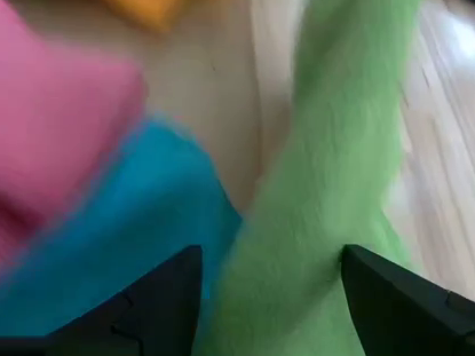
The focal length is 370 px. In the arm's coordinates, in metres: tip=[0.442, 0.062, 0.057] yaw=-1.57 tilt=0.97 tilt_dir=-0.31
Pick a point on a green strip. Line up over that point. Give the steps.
Green strip: at (321, 205)
Going straight down, the gripper lands at: (278, 259)
Error right in the picture ≈ 0.006 m
Error up in the picture ≈ 0.012 m
Picture right, in the arm's axes = (cos(yaw), sin(yaw)) = (cos(-1.57), sin(-1.57)) = (0.001, -1.000)
Picture up, in the arm's axes = (-sin(yaw), cos(yaw)) = (1.000, 0.001)
Move = error right × picture right + error up × picture up = 0.006 × (0.001, -1.000) + 0.012 × (1.000, 0.001) = (0.012, -0.006) m
Goal = tip + move = (0.442, 0.062) + (0.012, -0.006) = (0.454, 0.056) m
Length of the move = √(0.012² + (-0.006)²) = 0.013 m
Lined up already (within 0.02 m)? 0.013 < 0.02, so yes
